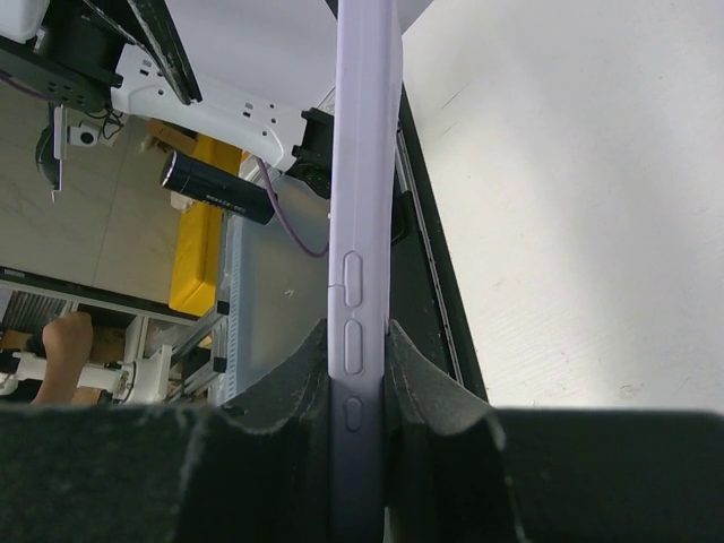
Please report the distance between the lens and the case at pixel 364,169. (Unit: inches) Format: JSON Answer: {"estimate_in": 3.8}
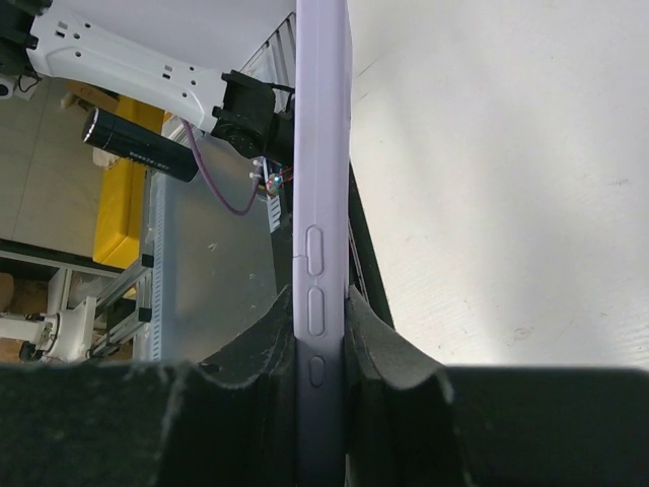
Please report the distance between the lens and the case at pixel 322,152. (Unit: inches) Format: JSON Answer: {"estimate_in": 3.8}
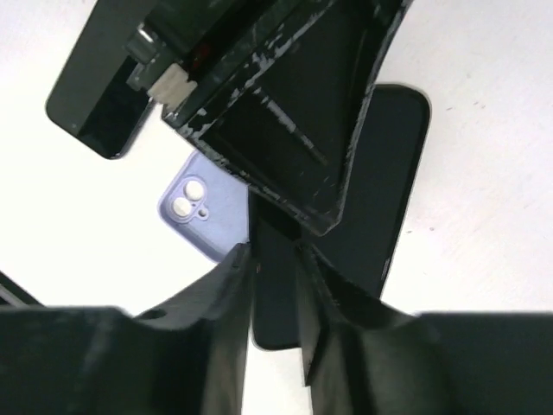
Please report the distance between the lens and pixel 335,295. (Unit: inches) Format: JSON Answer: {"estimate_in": 3.4}
